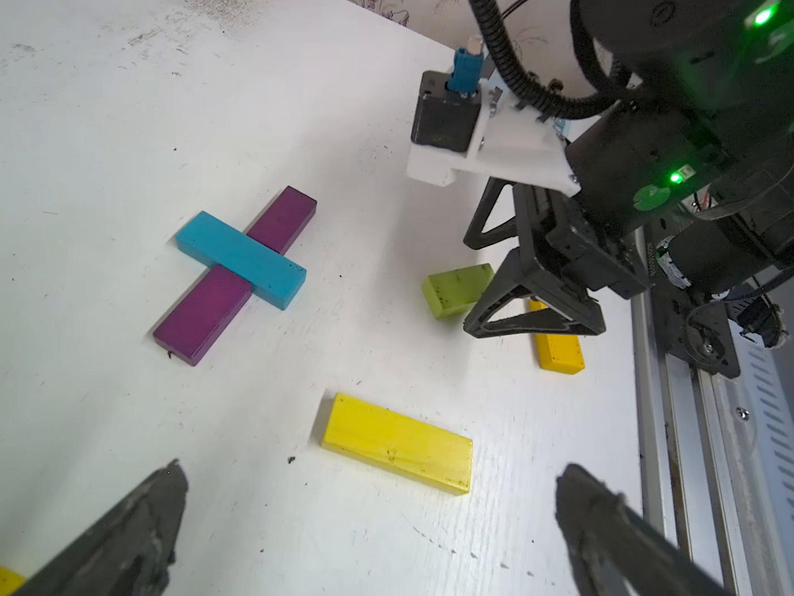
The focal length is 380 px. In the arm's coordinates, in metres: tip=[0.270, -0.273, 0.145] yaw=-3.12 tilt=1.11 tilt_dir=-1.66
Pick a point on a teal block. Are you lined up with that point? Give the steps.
Teal block: pixel (207, 240)
Going straight down, the gripper lands at: (316, 528)
Gap right in the image ≈ -0.090 m
Gap up in the image ≈ 0.160 m
Image right, in the arm's axes = (cos(yaw), sin(yaw)) = (cos(-3.12), sin(-3.12)) = (-1.000, -0.022)
Image up, in the arm's axes = (-sin(yaw), cos(yaw)) = (0.022, -1.000)
Move = gap right · image right + gap up · image up = -0.090 · (-1.000, -0.022) + 0.160 · (0.022, -1.000) = (0.094, -0.158) m
Goal = tip + move = (0.270, -0.273) + (0.094, -0.158) = (0.364, -0.431) m
Distance to move = √(0.094² + (-0.158)²) = 0.184 m
Lined up (within 0.02 m)? 0.184 ≥ 0.02, so no
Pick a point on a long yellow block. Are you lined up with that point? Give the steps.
Long yellow block: pixel (389, 440)
Going straight down, the gripper lands at: (316, 528)
Gap right in the image ≈ 0.040 m
Gap up in the image ≈ 0.041 m
Image right, in the arm's axes = (cos(yaw), sin(yaw)) = (cos(-3.12), sin(-3.12)) = (-1.000, -0.022)
Image up, in the arm's axes = (-sin(yaw), cos(yaw)) = (0.022, -1.000)
Move = gap right · image right + gap up · image up = 0.040 · (-1.000, -0.022) + 0.041 · (0.022, -1.000) = (-0.039, -0.042) m
Goal = tip + move = (0.270, -0.273) + (-0.039, -0.042) = (0.231, -0.315) m
Distance to move = √((-0.039)² + (-0.042)²) = 0.057 m
Lined up (within 0.02 m)? 0.057 ≥ 0.02, so no
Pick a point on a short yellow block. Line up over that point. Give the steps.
Short yellow block: pixel (559, 349)
Going straight down, the gripper lands at: (316, 528)
Gap right in the image ≈ 0.174 m
Gap up in the image ≈ 0.108 m
Image right, in the arm's axes = (cos(yaw), sin(yaw)) = (cos(-3.12), sin(-3.12)) = (-1.000, -0.022)
Image up, in the arm's axes = (-sin(yaw), cos(yaw)) = (0.022, -1.000)
Move = gap right · image right + gap up · image up = 0.174 · (-1.000, -0.022) + 0.108 · (0.022, -1.000) = (-0.172, -0.112) m
Goal = tip + move = (0.270, -0.273) + (-0.172, -0.112) = (0.098, -0.385) m
Distance to move = √((-0.172)² + (-0.112)²) = 0.205 m
Lined up already (within 0.02 m)? 0.205 ≥ 0.02, so no
